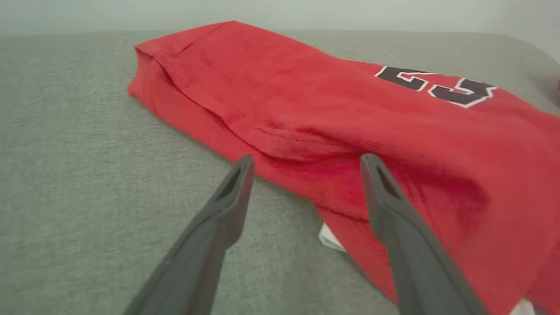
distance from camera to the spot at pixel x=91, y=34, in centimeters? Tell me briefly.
The spot at pixel x=91, y=34 lies at roughly 24.8 centimeters from the camera.

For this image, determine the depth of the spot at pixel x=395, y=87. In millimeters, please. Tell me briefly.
The camera sees the spot at pixel x=395, y=87 at a depth of 196 millimeters.

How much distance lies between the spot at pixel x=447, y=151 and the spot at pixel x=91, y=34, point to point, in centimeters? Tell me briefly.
The spot at pixel x=447, y=151 and the spot at pixel x=91, y=34 are 30.2 centimeters apart.

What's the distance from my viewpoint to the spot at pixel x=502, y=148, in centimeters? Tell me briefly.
The distance between the lens and the spot at pixel x=502, y=148 is 13.2 centimeters.

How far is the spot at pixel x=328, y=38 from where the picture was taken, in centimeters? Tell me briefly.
Measured from the camera, the spot at pixel x=328, y=38 is 30.6 centimeters away.

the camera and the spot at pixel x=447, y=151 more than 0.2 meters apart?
no

